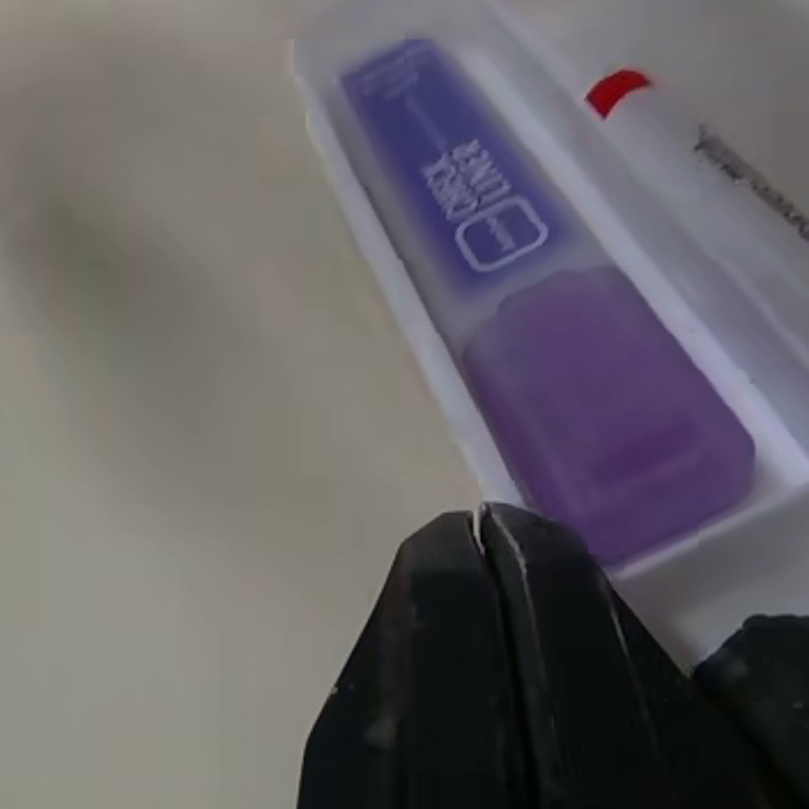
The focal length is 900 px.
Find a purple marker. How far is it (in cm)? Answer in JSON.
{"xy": [621, 444], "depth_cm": 10.7}
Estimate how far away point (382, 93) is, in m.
0.160
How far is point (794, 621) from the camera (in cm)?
9.1
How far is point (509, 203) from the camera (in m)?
0.133
